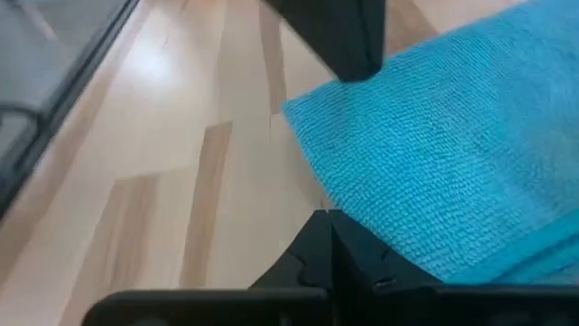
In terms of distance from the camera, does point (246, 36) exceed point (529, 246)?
Yes.
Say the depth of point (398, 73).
0.133 m.
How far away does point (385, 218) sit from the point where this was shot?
0.098 m.
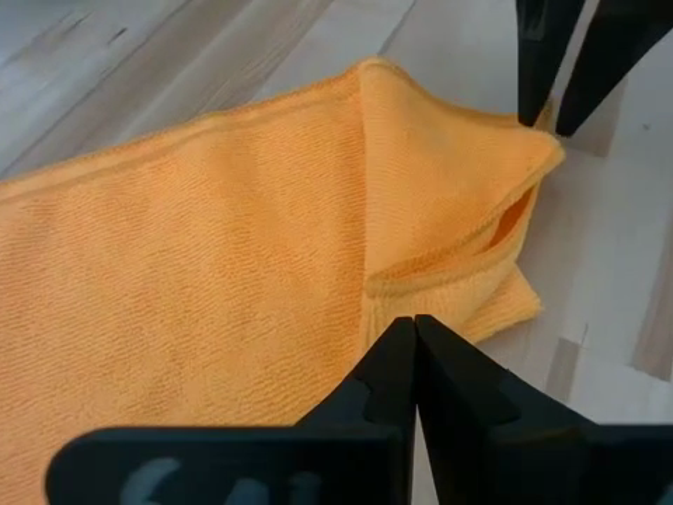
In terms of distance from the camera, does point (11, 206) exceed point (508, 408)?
Yes.
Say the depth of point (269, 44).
0.263 m.
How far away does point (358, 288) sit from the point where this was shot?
0.187 m.
